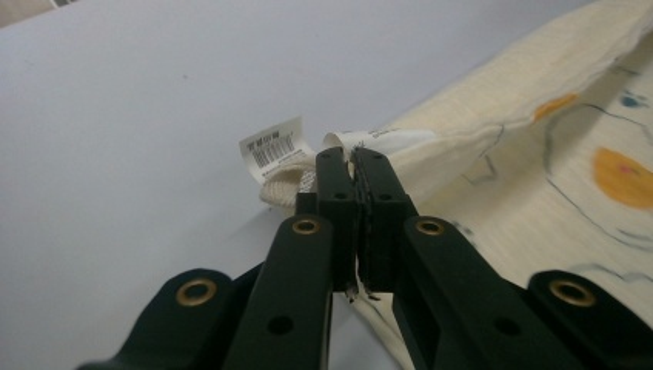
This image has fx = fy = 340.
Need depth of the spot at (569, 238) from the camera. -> 15.3 centimeters
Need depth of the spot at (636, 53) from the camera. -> 21.7 centimeters
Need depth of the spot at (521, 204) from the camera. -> 16.0 centimeters
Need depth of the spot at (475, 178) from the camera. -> 16.6 centimeters
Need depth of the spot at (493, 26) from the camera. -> 23.7 centimeters
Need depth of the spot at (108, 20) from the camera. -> 23.7 centimeters
